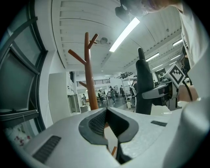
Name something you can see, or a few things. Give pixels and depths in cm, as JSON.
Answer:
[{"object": "umbrella", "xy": [143, 85], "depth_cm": 15.6}]

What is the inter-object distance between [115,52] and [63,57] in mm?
2186

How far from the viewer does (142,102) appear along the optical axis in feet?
0.490

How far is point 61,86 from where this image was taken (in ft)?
2.592

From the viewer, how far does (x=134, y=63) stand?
2945 mm

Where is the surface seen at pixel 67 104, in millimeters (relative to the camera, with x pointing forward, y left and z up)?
(765, 713, -408)

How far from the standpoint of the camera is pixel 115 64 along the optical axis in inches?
122.94

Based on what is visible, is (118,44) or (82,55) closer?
(118,44)

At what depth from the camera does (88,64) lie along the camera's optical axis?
0.212 m

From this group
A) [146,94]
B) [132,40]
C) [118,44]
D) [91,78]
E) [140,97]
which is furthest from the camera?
[132,40]

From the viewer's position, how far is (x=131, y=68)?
3937 mm

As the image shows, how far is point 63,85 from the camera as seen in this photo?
81.7 centimetres

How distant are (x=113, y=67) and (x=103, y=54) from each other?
4.934ft

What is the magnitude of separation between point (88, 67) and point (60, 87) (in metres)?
1.000

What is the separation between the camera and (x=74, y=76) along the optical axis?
19.978 ft

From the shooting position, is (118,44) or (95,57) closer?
(118,44)

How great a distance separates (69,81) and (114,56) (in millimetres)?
2234

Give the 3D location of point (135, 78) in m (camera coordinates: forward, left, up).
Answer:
(3.171, -2.133, 0.361)
